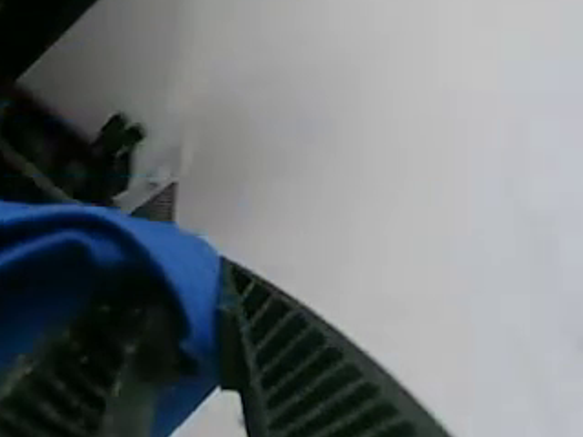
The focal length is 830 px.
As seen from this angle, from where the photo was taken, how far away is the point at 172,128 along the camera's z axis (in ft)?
3.923

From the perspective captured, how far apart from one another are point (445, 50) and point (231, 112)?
1.070 feet

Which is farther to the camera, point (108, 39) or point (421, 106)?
point (108, 39)

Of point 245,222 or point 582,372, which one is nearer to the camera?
point 582,372

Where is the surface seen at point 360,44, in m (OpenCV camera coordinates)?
(0.079, -0.197, 0.945)

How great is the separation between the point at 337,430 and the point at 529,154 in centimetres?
69.7

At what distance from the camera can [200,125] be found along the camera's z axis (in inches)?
44.33

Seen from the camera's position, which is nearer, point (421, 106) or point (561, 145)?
point (561, 145)

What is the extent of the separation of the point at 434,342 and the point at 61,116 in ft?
2.604

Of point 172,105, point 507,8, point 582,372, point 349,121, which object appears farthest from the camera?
point 172,105

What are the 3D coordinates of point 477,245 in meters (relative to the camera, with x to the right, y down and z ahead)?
(0.166, 0.024, 0.759)

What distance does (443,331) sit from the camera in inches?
29.60

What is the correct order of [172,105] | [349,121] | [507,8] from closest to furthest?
[507,8] < [349,121] < [172,105]

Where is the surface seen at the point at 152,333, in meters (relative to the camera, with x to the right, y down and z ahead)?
(-0.020, 0.016, 0.117)

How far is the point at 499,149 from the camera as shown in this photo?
30.76 inches

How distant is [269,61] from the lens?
1048 mm

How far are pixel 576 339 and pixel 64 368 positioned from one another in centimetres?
61.6

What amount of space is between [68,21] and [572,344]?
3.032 feet

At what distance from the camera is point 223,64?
1.101 m

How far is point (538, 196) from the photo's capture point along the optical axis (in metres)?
0.736

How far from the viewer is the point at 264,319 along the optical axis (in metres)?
0.118

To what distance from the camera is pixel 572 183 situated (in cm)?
71.8

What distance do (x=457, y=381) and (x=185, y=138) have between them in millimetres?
573
